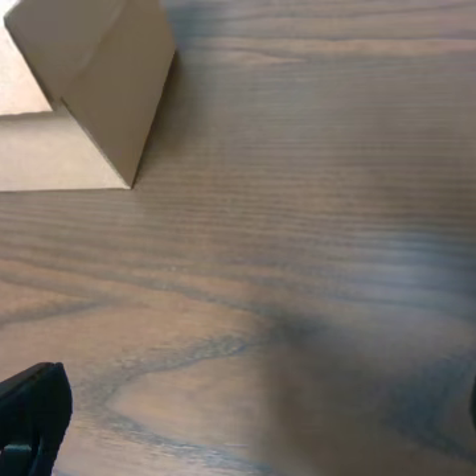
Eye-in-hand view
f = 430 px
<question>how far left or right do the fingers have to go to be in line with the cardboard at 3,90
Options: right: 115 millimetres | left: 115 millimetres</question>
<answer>left: 115 millimetres</answer>
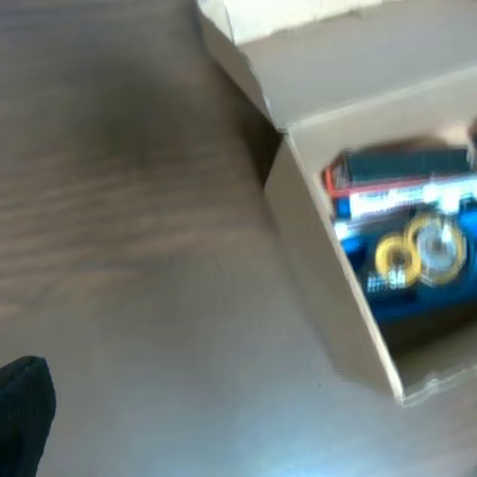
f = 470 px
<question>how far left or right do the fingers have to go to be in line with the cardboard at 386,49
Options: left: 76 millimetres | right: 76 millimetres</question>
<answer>right: 76 millimetres</answer>
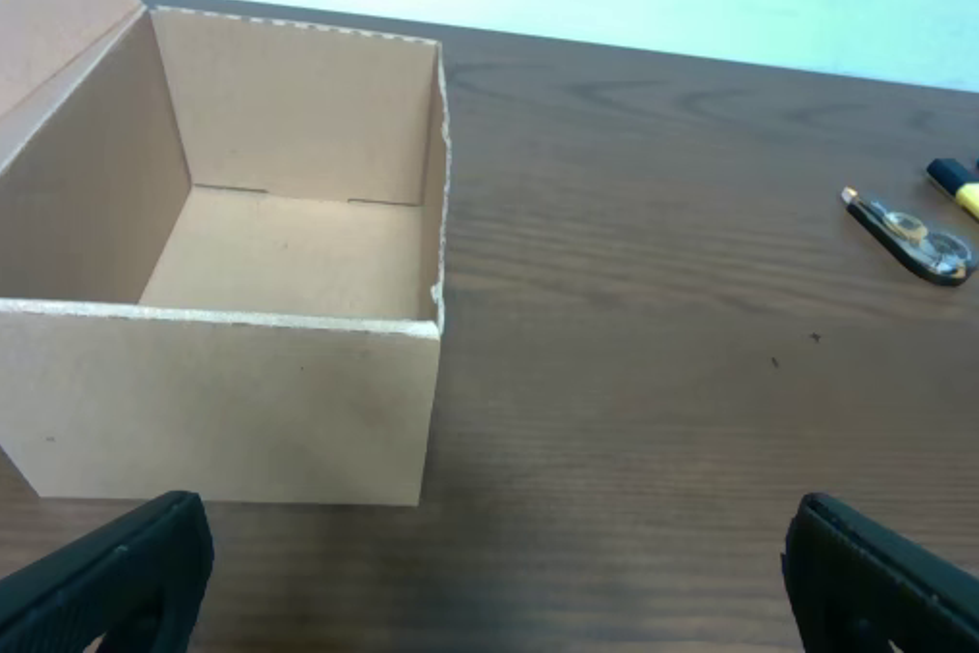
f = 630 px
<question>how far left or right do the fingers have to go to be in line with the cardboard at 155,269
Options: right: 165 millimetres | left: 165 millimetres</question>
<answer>left: 165 millimetres</answer>
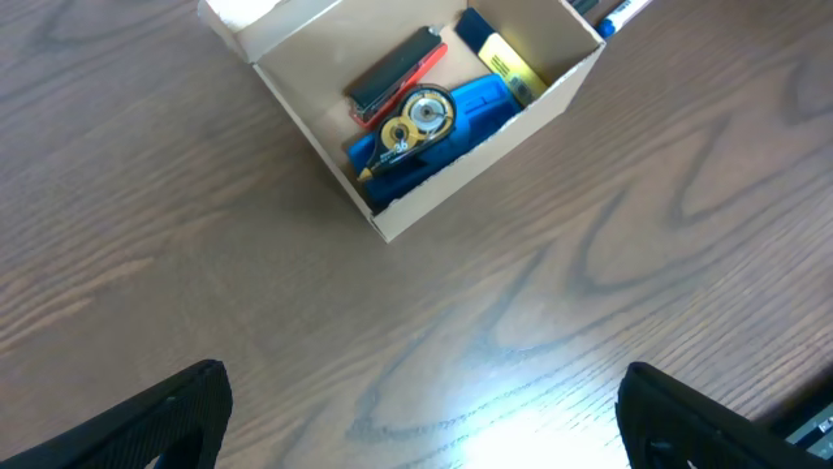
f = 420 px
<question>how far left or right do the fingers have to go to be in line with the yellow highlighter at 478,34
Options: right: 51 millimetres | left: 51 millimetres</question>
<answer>right: 51 millimetres</answer>
